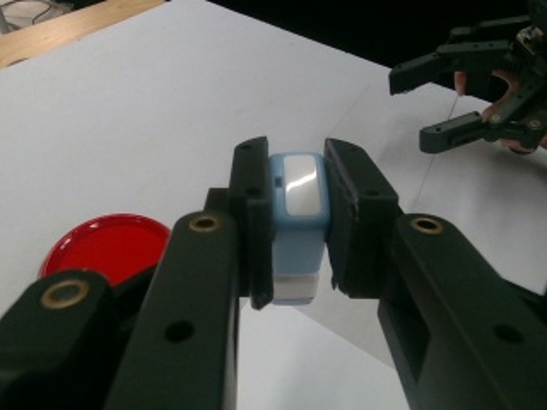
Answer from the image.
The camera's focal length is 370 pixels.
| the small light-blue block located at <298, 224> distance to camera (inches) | 4 |
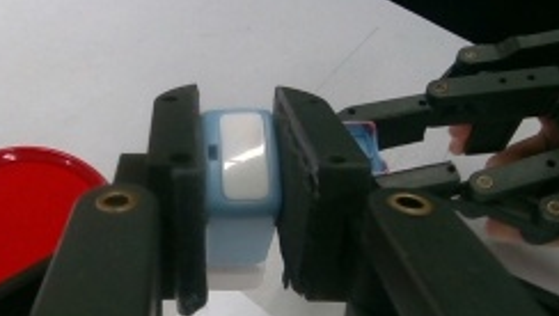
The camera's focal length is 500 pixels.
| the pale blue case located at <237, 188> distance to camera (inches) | 4 |
